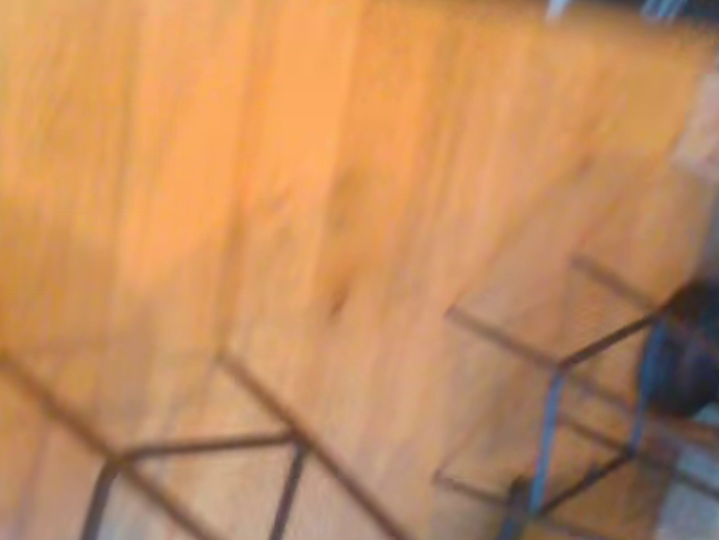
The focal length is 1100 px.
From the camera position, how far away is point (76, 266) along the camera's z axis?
1.297 ft

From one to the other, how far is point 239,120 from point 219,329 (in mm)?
92

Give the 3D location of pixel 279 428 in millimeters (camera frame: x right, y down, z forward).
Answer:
(-38, 76, 524)

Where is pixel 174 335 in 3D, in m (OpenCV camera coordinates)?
(-0.076, 0.027, 0.446)

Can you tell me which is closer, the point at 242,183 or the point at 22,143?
the point at 22,143

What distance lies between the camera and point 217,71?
16.06 inches

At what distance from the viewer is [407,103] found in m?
0.496

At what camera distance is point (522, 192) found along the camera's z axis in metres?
0.598

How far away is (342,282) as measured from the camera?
0.514 m

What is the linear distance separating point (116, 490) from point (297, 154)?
6.32 inches

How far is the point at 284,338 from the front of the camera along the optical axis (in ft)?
1.638

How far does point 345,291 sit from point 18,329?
175 millimetres

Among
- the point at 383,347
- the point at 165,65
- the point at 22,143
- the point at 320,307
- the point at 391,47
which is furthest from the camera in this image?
the point at 383,347

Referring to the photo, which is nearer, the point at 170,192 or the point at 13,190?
the point at 13,190

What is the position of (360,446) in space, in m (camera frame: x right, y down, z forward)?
(0.001, 0.094, 0.582)

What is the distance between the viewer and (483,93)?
53.4cm

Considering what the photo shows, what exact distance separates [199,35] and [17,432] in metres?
0.162

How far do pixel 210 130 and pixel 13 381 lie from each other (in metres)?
0.119

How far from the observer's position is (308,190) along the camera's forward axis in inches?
18.53

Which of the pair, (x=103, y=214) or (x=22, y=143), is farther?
(x=103, y=214)

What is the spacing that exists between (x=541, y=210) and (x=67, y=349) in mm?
304

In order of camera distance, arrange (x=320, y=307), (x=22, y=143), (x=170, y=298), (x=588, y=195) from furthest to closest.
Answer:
(x=588, y=195) → (x=320, y=307) → (x=170, y=298) → (x=22, y=143)

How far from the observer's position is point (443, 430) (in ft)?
2.098
